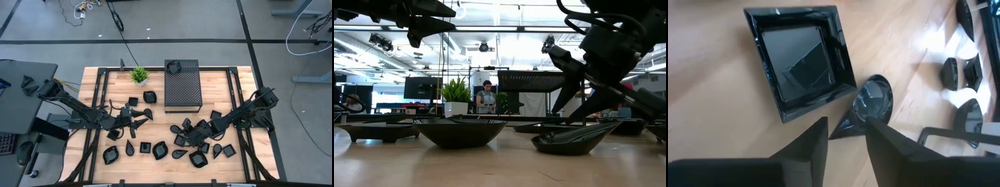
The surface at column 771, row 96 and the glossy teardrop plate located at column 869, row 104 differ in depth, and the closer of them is the surface at column 771, row 96.
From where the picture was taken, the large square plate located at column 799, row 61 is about 113 mm away.
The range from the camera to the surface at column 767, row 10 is 88 mm.
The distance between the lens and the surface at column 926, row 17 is 239 mm.
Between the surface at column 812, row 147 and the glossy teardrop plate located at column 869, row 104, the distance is 86 mm.
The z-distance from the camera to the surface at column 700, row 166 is 34 mm.
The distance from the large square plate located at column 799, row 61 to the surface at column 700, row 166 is 87 mm.
